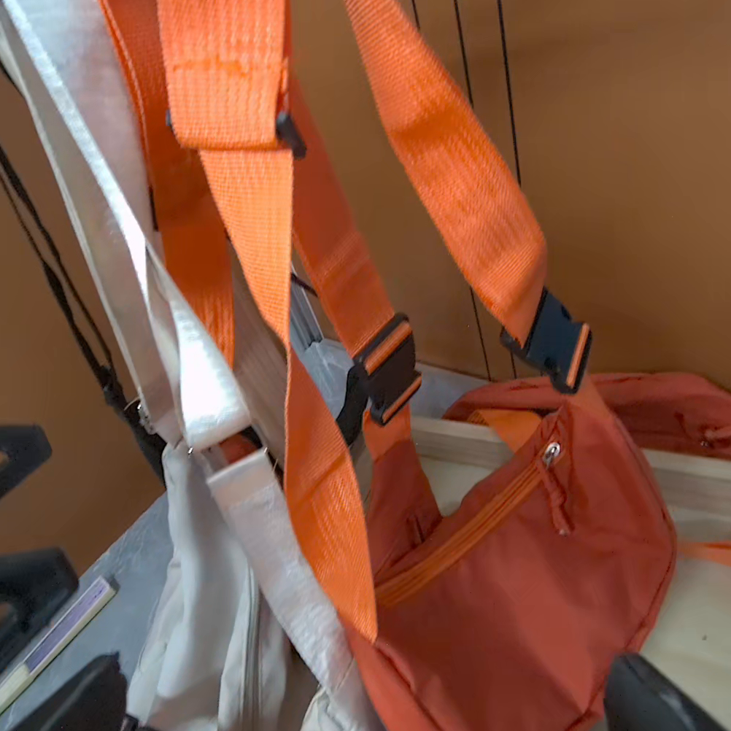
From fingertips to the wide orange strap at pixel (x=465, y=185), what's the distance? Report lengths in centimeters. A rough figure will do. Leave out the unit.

18

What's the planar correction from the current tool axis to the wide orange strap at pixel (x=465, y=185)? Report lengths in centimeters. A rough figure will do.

right: 4, then up: 7

